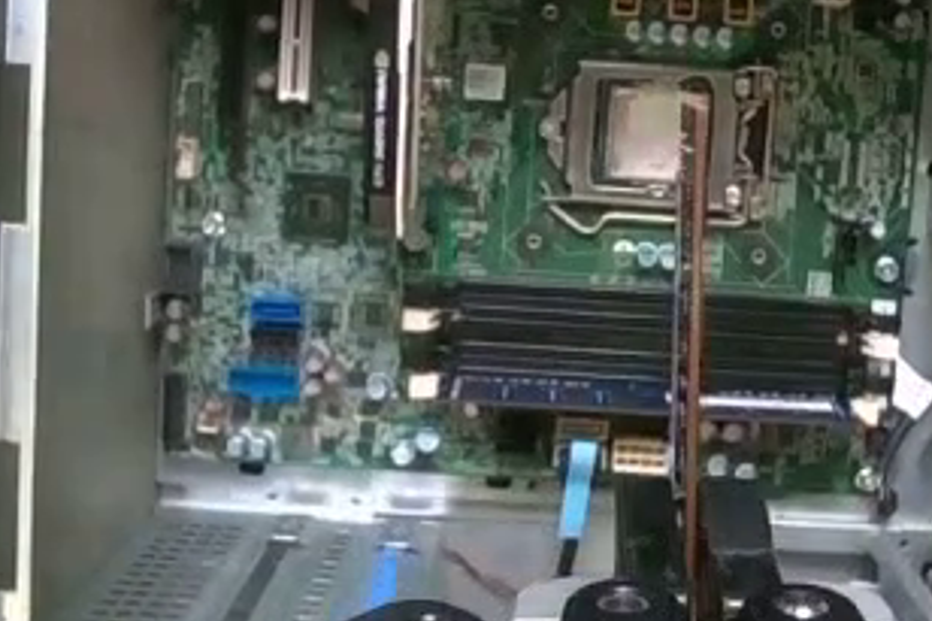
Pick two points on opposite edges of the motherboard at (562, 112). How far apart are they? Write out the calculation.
True size ≈ 24.6 cm
Endpoints: (173, 86), (919, 136)
Apparent size = sqrt((919 - 173)^2 + (136 - 86)^2) = 748 px
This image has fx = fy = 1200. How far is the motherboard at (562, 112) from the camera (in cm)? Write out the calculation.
Depth = focal length * true size / apparent size = 1200 * 24.6 / 748 = 39.5 cm
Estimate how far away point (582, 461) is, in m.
0.384
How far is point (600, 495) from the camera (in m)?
0.419
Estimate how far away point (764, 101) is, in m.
0.394
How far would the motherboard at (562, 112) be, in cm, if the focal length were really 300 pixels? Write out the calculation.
Depth = focal length * true size / apparent size = 300 * 24.6 / 748 = 9.9 cm
